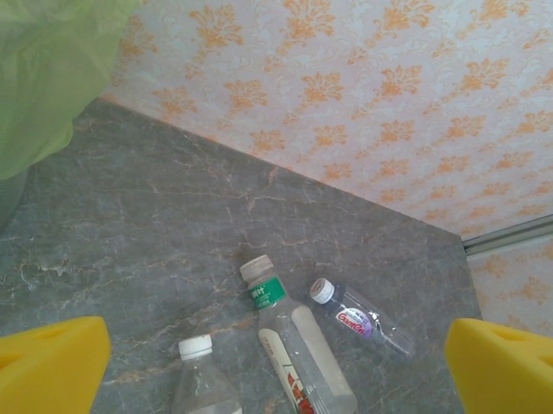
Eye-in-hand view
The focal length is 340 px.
Shifting the gripper to the camera's left: is that moving closer to the white cap @ (321, 291)?
No
Trimming the picture strip by strip from its bottom, does the white cap @ (321, 291) survive longer than the white-capped bottle @ (304, 362)?
Yes
